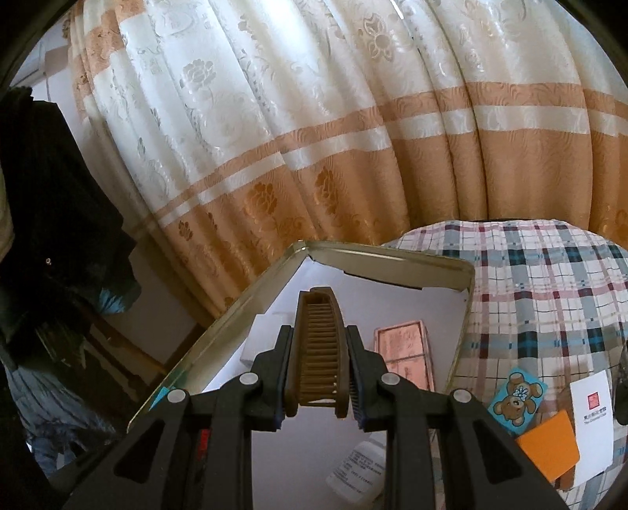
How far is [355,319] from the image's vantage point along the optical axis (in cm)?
22.2

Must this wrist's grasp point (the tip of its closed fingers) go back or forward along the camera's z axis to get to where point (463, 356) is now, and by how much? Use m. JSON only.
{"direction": "forward", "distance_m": 0.031}

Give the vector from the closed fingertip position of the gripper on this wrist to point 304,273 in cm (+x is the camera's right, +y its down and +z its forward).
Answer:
(-1.6, -3.3, 15.5)

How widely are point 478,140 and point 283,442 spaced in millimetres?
403

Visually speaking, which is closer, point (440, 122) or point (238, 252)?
point (440, 122)

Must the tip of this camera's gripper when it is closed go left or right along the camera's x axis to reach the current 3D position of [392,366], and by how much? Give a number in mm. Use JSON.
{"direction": "right", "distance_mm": 52}

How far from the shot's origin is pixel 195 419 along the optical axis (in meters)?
0.063

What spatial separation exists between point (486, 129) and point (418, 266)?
0.716 feet

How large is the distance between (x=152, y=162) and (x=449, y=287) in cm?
85.0

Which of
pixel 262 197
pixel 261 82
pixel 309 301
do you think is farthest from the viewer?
pixel 262 197

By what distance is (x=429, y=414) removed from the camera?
63 mm

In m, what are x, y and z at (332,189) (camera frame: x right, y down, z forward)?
(0.028, -0.145, 0.414)

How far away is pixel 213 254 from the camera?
30.84 inches

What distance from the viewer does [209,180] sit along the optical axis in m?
0.544

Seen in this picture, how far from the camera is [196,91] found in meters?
0.359

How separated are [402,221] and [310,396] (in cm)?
35.3

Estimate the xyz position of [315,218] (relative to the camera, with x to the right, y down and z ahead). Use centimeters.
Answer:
(-0.3, -9.4, 43.0)

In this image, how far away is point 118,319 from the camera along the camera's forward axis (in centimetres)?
69.1

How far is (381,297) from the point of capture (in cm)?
23.2

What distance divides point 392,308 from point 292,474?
0.551ft

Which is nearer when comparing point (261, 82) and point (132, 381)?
point (261, 82)

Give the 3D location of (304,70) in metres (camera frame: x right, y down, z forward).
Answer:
(-0.023, -0.368, 0.329)

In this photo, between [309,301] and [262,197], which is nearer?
[309,301]

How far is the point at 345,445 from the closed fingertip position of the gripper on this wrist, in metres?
0.087

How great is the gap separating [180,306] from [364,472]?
1334mm

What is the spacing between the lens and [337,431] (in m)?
0.144

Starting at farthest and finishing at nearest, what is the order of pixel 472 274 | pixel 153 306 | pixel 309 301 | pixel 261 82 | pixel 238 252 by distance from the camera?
pixel 153 306 > pixel 238 252 > pixel 261 82 > pixel 472 274 > pixel 309 301
